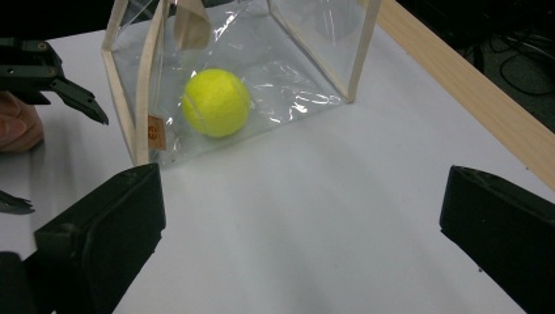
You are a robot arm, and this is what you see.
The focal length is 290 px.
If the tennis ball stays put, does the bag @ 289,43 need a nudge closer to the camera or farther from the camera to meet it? closer
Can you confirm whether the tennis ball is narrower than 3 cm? no
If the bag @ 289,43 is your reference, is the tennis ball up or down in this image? down
